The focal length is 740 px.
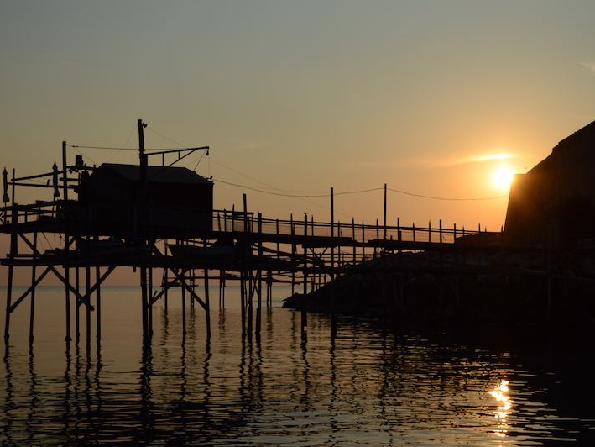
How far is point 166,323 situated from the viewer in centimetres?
6631

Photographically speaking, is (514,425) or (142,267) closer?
(514,425)

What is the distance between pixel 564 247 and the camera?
56.2 meters

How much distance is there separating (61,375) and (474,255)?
42.6m

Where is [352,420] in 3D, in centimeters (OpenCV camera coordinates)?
(150, 532, 1999)

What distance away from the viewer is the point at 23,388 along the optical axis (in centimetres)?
2575

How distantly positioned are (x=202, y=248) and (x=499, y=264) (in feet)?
95.2

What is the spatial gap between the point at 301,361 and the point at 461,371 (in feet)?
25.4

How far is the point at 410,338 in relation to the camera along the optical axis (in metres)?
45.7

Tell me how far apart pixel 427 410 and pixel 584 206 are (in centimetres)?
4920

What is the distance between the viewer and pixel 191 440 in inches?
688

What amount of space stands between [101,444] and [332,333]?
29083mm

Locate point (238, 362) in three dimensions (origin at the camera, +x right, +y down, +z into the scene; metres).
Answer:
(-2.67, 6.30, 33.49)

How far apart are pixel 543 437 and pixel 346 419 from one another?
5.15 meters

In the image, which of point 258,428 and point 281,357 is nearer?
point 258,428

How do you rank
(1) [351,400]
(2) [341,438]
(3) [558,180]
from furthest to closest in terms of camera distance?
(3) [558,180]
(1) [351,400]
(2) [341,438]

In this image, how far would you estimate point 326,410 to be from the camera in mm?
21426

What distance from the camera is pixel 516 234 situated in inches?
2206

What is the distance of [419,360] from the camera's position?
33716mm

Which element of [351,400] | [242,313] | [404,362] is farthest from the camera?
[242,313]

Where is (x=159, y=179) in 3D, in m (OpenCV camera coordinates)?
(-8.03, -2.57, 43.05)

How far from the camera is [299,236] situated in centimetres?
4569

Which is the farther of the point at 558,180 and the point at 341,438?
the point at 558,180
